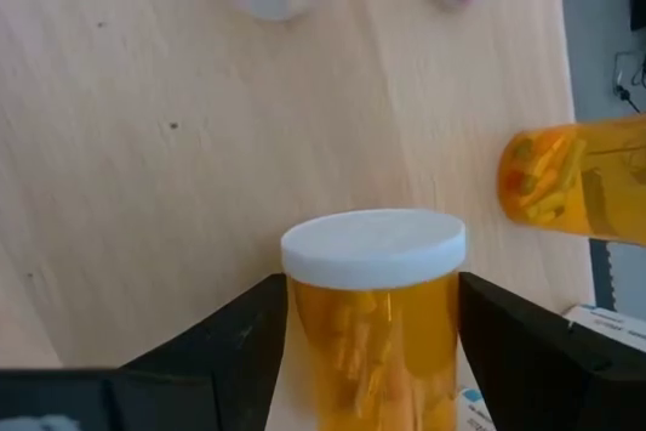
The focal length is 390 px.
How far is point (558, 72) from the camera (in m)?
0.15
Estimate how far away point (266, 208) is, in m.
0.11
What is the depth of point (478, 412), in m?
0.14
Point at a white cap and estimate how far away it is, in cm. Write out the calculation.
Pixel: (373, 249)
Edges: (282, 258), (464, 241)
Span in the image = √((464 - 282)² + (258 - 241)²) = 183 px
Real span ≈ 4.1 cm
Distance = focal length × real span / span in the image = 390 × 4.1 / 183 = 8.7 cm
